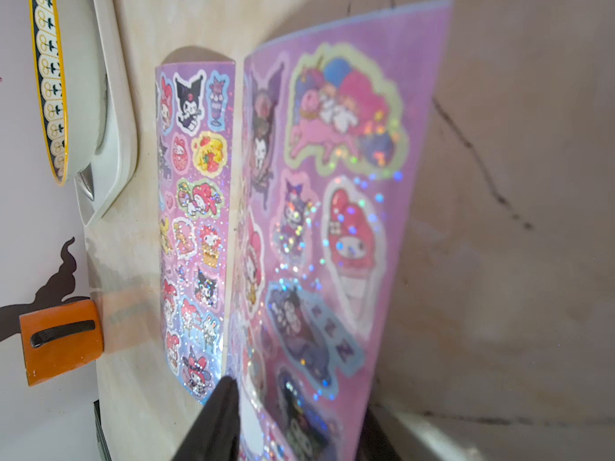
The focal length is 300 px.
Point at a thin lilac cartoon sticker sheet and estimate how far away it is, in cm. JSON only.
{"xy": [194, 86], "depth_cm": 13.0}
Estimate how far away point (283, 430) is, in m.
0.086
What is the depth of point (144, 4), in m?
0.172
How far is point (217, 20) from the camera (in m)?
0.118
